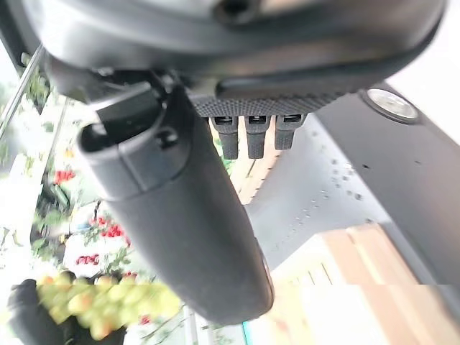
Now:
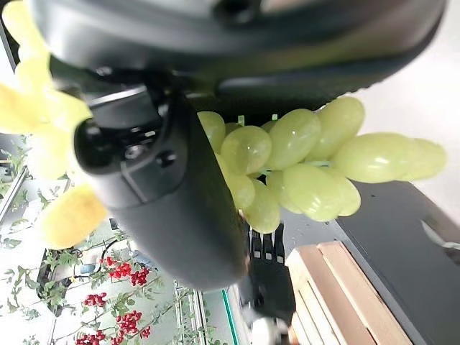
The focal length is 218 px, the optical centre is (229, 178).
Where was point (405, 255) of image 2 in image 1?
out of view
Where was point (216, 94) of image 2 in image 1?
on the gripper
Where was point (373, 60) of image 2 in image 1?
on the gripper
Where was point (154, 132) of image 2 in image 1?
moved
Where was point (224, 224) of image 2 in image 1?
on the gripper
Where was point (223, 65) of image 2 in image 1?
on the gripper
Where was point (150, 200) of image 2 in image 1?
on the gripper
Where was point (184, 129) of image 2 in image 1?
on the gripper
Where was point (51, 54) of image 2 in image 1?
on the gripper
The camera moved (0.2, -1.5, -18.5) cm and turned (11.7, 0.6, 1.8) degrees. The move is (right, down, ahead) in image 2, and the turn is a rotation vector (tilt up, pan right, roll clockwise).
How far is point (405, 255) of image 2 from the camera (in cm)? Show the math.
Match in image 1: out of view, so can't triangulate
Estimated depth ~ 50.9 cm
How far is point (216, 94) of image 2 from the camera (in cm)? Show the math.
Match in image 1: it moves with the camera, so can't triangulate
Estimated depth ~ 6.3 cm
